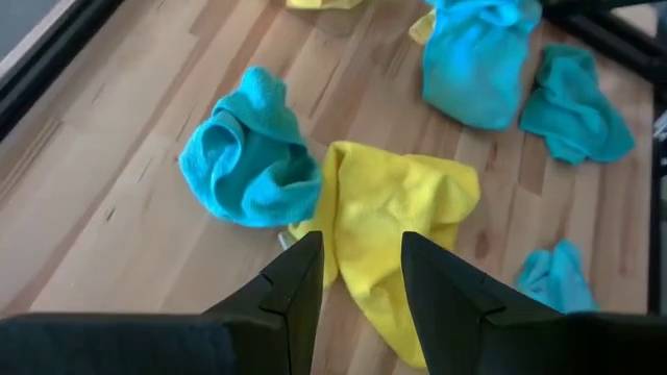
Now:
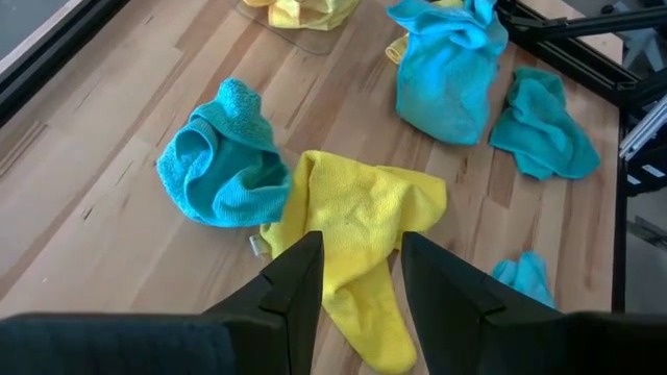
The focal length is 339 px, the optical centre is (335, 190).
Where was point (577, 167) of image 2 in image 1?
[612, 149]
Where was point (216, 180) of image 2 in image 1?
[244, 177]
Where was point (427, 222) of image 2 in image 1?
[461, 213]
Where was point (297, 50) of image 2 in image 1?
[317, 32]
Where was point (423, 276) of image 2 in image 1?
on the gripper
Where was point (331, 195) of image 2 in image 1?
[363, 188]
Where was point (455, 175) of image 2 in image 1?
[485, 162]
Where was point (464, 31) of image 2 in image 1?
[495, 7]
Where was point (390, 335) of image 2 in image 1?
hidden
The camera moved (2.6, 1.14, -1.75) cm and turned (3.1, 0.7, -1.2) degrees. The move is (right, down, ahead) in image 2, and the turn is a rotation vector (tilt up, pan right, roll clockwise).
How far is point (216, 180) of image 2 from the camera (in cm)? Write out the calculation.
Same point in image 1: (244, 177)
Lens distortion: small
Without the rotation = (244, 177) rotated by (-3.1, -0.7, 1.2) degrees = (240, 193)
Shift in x = 240 - 216 = 24 px
Pixels from centre = 240 - 335 = -95 px
Depth = (focal length * move right - pixels from centre * move ahead) / shift = (339 * 2.6 - (-95) * (-1.75)) / 24 = (881.4 - 166.25) / 24 = 715.15 / 24 = 29.8 cm
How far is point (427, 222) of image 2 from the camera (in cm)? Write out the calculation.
Same point in image 1: (461, 213)
Lens distortion: small
Without the rotation = (461, 213) rotated by (-3.1, -0.7, 1.2) degrees = (456, 234)
Shift in x = 456 - 427 = 29 px
Pixels from centre = 456 - 335 = 121 px
Depth = (focal length * move right - pixels from centre * move ahead) / shift = (339 * 2.6 - 121 * (-1.75)) / 29 = (881.4 - (-211.75)) / 29 = 1093.15 / 29 = 37.7 cm
